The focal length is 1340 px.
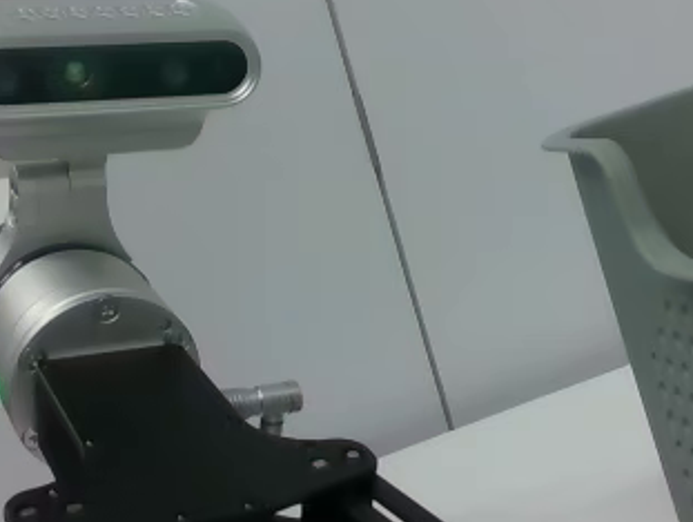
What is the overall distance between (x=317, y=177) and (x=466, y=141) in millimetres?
98

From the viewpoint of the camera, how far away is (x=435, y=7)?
32.55 inches

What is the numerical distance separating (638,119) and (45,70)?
0.784 feet

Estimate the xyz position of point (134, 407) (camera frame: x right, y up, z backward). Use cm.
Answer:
(-5.8, -4.0, -37.2)

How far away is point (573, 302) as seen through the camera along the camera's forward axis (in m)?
0.868

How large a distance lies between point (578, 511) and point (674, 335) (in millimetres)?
256

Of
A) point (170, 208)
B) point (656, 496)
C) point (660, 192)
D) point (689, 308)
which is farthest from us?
point (170, 208)

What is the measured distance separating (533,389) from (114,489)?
1.847ft

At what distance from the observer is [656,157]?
1.684 ft

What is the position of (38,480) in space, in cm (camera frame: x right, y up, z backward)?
(-18.1, -12.9, -79.7)

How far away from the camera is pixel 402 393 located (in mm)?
846

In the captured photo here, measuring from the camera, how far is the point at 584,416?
0.787 m

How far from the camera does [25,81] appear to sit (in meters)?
0.369

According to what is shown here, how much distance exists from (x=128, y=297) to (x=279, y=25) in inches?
16.45

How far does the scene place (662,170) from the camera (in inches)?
20.26

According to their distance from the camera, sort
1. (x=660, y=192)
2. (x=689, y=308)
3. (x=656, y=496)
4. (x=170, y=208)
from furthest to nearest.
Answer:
(x=170, y=208)
(x=656, y=496)
(x=660, y=192)
(x=689, y=308)

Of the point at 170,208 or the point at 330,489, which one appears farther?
the point at 170,208

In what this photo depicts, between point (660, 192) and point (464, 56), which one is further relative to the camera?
point (464, 56)

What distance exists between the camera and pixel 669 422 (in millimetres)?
449

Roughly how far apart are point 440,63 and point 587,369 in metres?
0.217

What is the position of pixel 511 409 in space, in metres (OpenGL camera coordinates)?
(0.101, -0.091, -0.835)

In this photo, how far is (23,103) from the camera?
0.371 m
